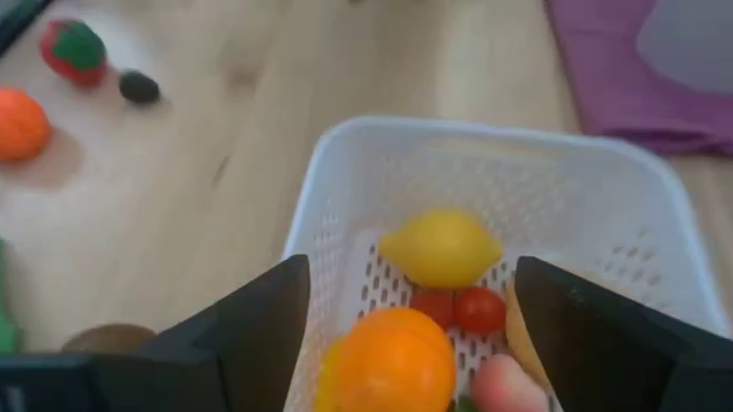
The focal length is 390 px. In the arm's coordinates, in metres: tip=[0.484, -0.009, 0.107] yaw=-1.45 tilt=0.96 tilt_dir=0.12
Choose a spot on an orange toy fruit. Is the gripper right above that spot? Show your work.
Orange toy fruit: pixel (396, 369)
Going straight down, the gripper lands at: (395, 348)
Gap right in the picture ≈ 0.000 m
Gap up in the picture ≈ -0.008 m
Picture right, in the arm's axes = (cos(yaw), sin(yaw)) = (cos(-1.45), sin(-1.45)) = (0.121, -0.993)
Picture up, in the arm's axes = (-sin(yaw), cos(yaw)) = (0.993, 0.121)
Move = gap right × picture right + gap up × picture up = 0.000 × (0.121, -0.993) + (-0.008) × (0.993, 0.121) = (-0.008, -0.001) m
New position = tip + move = (0.484, -0.009) + (-0.008, -0.001) = (0.476, -0.010) m
Length of the move = √((-0.008)² + (-0.001)²) = 0.008 m
Lined up (within 0.02 m)? 0.008 < 0.02, so yes
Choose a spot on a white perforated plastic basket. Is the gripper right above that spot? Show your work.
White perforated plastic basket: pixel (579, 198)
Going straight down, the gripper lands at: (395, 348)
Gap right in the picture ≈ 0.093 m
Gap up in the picture ≈ 0.070 m
Picture right, in the arm's axes = (cos(yaw), sin(yaw)) = (cos(-1.45), sin(-1.45)) = (0.121, -0.993)
Picture up, in the arm's axes = (-sin(yaw), cos(yaw)) = (0.993, 0.121)
Move = gap right × picture right + gap up × picture up = 0.093 × (0.121, -0.993) + 0.070 × (0.993, 0.121) = (0.081, -0.084) m
New position = tip + move = (0.484, -0.009) + (0.081, -0.084) = (0.565, -0.093) m
Length of the move = √(0.081² + (-0.084)²) = 0.117 m
Lined up (within 0.02 m)? 0.117 ≥ 0.02, so no
